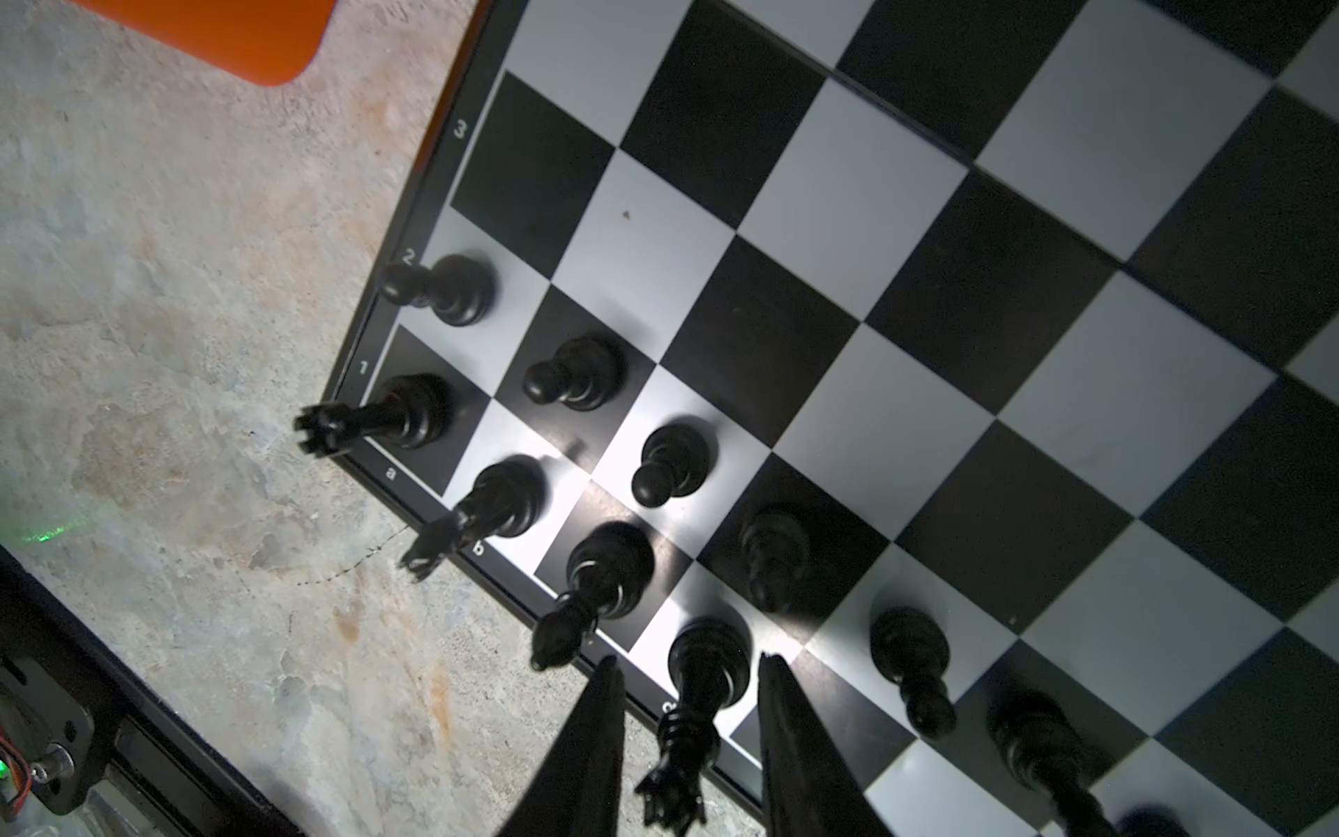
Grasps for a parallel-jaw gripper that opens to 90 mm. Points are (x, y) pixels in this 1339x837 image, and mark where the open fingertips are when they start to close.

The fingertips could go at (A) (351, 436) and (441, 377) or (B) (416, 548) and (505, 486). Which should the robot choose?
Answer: A

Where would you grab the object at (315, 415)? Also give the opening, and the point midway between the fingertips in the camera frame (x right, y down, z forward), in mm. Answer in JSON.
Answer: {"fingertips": [[389, 296], [400, 523]], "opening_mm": 55, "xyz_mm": [-74, 1, 118]}

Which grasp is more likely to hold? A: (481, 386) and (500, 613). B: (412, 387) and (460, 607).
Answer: A

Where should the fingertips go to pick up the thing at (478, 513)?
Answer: [[433, 494], [559, 511]]

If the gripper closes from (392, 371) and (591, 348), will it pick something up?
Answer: No

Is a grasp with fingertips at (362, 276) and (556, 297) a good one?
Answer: Yes

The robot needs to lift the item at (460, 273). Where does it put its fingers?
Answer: [[395, 234], [513, 343]]

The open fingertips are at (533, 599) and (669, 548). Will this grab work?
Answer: Yes

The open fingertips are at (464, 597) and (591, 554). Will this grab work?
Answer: No

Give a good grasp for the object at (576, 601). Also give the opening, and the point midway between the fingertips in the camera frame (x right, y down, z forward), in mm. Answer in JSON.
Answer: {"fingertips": [[541, 561], [661, 604]], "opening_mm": 31, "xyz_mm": [-20, 37, 110]}

